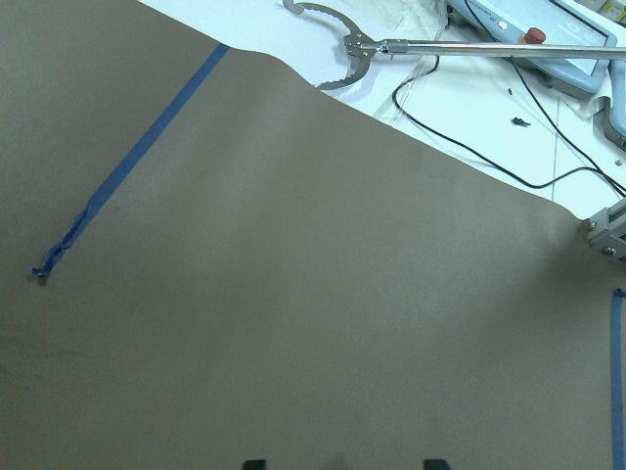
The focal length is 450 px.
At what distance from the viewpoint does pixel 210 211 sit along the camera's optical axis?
322mm

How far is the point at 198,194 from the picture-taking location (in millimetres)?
327

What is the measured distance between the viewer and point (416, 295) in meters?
0.334

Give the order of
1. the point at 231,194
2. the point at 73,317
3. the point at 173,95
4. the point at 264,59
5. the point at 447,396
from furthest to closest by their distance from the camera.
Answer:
the point at 264,59 → the point at 173,95 → the point at 231,194 → the point at 447,396 → the point at 73,317

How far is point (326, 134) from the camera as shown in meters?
0.389

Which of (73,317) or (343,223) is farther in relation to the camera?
(343,223)

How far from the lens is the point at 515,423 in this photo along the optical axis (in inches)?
12.05

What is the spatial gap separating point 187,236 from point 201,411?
0.114m

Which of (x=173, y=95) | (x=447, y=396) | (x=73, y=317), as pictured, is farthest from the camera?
(x=173, y=95)

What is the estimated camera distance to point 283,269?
1.036 feet

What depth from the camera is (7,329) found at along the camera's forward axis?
25.1cm

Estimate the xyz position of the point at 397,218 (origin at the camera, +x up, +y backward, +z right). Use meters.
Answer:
(0.015, -0.365, 0.067)

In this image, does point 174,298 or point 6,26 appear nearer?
point 174,298

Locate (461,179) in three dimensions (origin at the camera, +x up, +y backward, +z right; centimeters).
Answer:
(5.2, -40.7, 13.2)

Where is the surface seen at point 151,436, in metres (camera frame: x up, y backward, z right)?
(-0.107, -0.246, -0.088)

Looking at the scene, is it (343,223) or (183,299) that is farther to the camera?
(343,223)

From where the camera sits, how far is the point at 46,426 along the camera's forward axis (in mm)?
235

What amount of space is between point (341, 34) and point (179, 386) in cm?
52.6

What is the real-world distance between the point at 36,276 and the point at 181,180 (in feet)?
0.365

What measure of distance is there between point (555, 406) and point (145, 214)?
0.315 metres

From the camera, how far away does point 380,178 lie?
38.2 centimetres

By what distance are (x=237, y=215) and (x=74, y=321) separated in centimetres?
12.3

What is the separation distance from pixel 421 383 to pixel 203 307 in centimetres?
15.1
